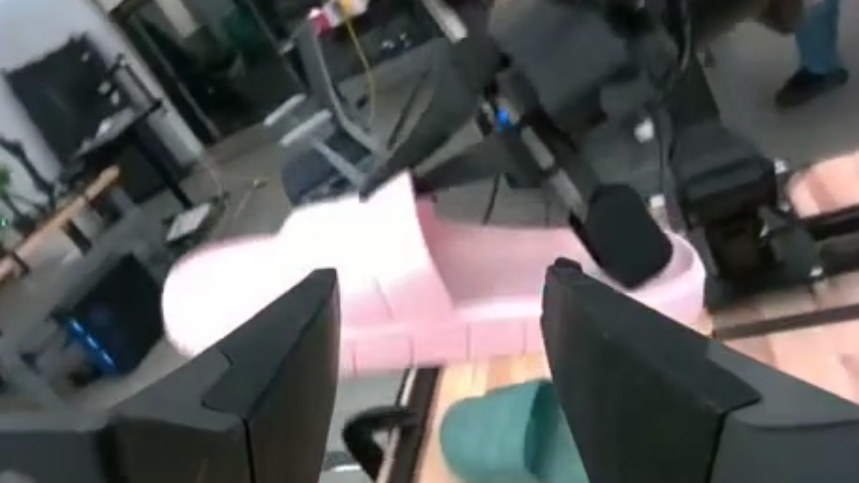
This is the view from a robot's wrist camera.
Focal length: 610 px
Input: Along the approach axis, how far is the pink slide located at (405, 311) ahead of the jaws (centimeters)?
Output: 12.4
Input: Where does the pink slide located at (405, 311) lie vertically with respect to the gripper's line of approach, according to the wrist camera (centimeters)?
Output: down 7.9
